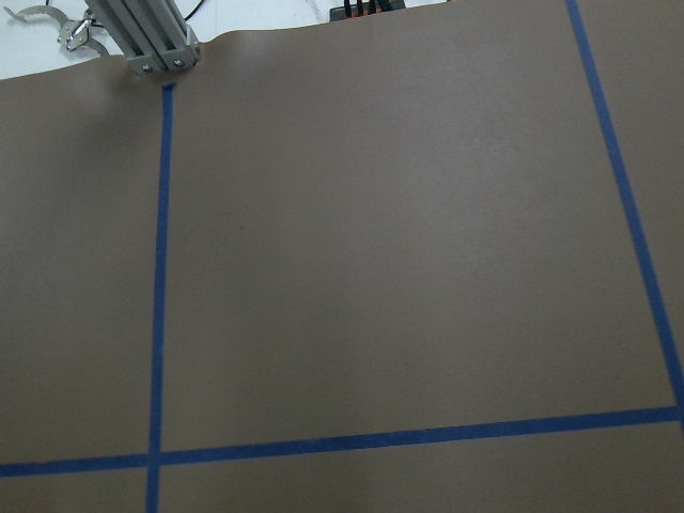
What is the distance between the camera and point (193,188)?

The camera is 45.7 centimetres from point (193,188).

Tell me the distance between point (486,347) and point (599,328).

Approximately 8.5 centimetres.

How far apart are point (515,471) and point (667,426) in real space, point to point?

Around 11.1 centimetres.

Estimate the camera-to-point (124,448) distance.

About 39.0 centimetres.

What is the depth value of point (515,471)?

Estimated at 35.0 centimetres.

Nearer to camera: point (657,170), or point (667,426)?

It looks like point (667,426) is nearer.

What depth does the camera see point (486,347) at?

Roughly 37.8 centimetres.

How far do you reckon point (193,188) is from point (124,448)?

About 22.8 centimetres apart.

